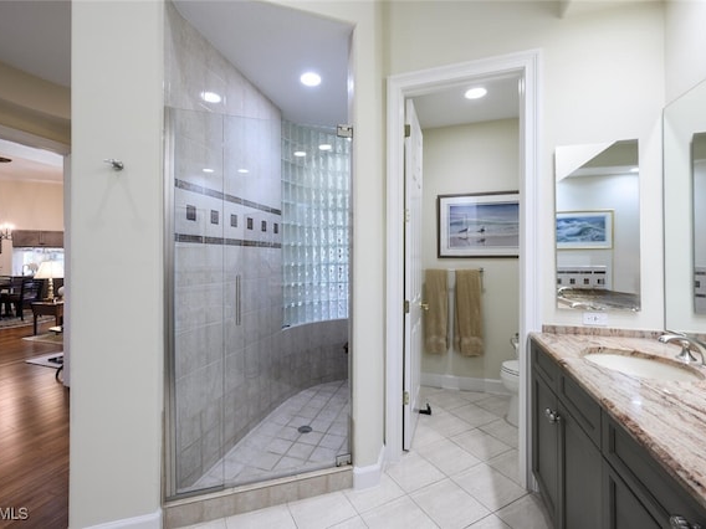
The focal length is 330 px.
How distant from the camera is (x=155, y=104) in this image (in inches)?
57.3

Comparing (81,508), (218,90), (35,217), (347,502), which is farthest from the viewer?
(35,217)

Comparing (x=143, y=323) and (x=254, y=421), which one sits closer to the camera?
(x=143, y=323)

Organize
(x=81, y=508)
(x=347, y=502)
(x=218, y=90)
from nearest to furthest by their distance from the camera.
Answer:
(x=81, y=508), (x=347, y=502), (x=218, y=90)

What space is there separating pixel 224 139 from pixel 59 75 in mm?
1992

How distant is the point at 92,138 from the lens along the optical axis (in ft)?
4.55

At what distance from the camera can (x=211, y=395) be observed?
1.92 m

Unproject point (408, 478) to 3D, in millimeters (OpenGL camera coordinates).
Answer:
(316, -1246, -1922)

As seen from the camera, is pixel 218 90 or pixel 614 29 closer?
pixel 614 29

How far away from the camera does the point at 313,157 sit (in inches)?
102

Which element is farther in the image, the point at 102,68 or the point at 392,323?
the point at 392,323

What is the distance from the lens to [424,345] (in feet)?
10.9

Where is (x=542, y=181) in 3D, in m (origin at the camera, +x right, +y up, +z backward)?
(1.02, 0.45, -1.82)

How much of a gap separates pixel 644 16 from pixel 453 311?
238cm

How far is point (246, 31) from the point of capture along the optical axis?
191 cm

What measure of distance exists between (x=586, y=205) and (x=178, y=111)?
2199 millimetres

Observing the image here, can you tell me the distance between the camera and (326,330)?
283cm

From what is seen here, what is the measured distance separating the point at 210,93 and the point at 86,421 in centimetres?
192

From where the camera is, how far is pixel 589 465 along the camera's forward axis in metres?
1.10

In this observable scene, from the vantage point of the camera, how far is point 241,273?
7.24ft

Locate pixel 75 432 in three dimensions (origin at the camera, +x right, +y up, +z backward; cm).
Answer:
(-120, -72, -136)

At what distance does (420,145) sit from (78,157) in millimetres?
2134

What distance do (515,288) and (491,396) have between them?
1029 mm
